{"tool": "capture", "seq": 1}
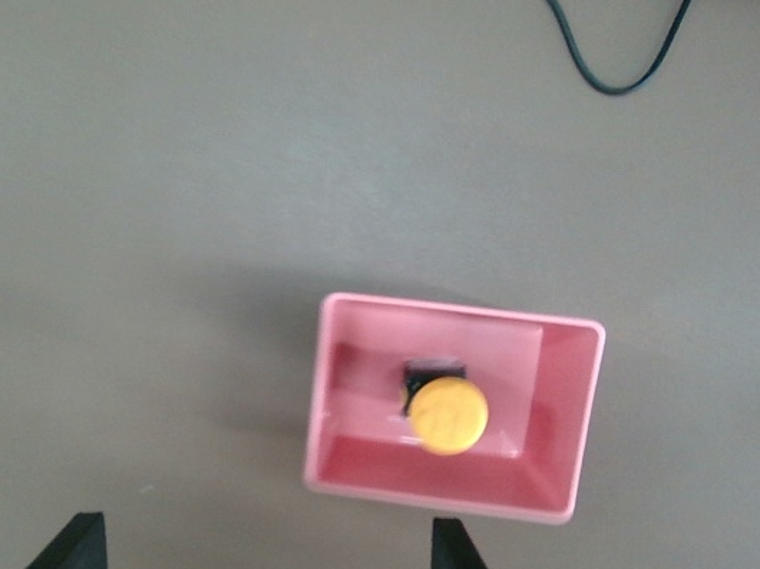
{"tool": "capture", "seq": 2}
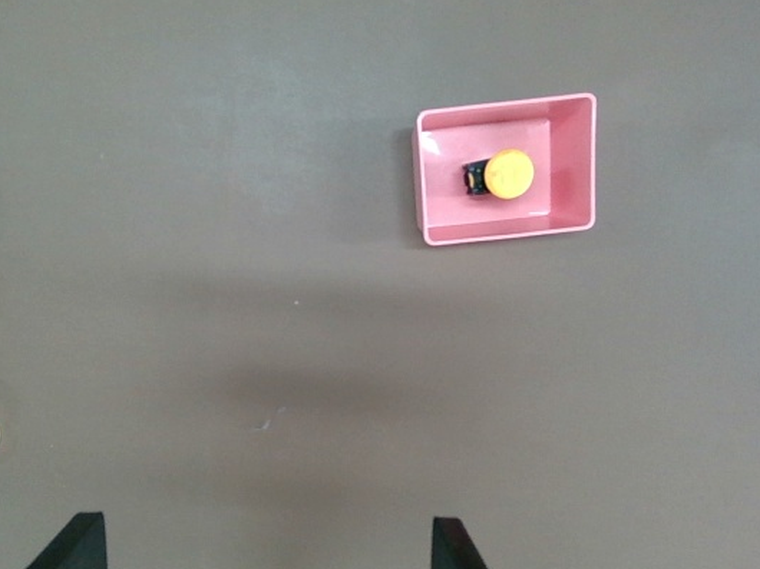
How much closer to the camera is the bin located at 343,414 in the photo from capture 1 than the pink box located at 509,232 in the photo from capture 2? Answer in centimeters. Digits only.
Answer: 11.3
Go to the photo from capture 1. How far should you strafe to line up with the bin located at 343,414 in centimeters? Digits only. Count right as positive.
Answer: 3.4
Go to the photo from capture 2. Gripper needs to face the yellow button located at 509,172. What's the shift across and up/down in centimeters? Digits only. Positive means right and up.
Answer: 17.4, 15.2
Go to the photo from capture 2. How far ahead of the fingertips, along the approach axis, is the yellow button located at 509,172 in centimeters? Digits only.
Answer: 30.0
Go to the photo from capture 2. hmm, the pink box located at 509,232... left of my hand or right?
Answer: right
